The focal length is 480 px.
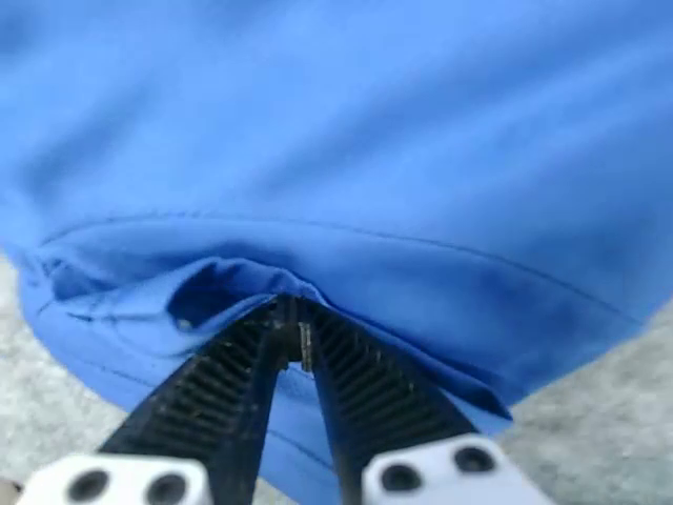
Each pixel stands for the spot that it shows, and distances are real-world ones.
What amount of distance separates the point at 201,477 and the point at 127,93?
0.262 ft

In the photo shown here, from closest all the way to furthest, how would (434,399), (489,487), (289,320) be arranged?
(489,487) < (434,399) < (289,320)

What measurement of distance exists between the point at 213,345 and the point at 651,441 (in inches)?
4.79

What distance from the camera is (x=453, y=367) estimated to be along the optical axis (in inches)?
4.91

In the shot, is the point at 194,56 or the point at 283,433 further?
the point at 283,433

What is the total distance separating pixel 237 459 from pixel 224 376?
0.02 meters

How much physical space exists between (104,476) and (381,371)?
0.174 feet

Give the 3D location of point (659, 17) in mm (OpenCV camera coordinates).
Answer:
(60, -42, 87)

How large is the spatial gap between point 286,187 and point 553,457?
110 millimetres

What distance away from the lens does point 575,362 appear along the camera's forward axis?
120mm

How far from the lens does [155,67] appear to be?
10.4 cm

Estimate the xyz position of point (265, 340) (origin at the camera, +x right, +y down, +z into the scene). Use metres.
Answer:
(-0.015, 0.021, 0.109)

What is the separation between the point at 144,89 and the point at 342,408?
0.261 feet

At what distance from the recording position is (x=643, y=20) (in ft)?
0.29

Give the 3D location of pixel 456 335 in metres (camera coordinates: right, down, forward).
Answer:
(0.032, 0.022, 0.120)

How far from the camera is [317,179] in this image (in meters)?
0.11

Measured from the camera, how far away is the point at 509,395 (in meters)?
0.13

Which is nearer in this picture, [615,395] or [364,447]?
[364,447]

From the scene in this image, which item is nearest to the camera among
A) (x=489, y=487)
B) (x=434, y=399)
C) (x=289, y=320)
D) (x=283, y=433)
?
(x=489, y=487)

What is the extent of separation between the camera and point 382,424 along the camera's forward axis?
0.09 meters

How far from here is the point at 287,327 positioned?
0.11 m

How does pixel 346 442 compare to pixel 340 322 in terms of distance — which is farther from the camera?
pixel 340 322

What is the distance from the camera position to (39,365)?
0.465ft
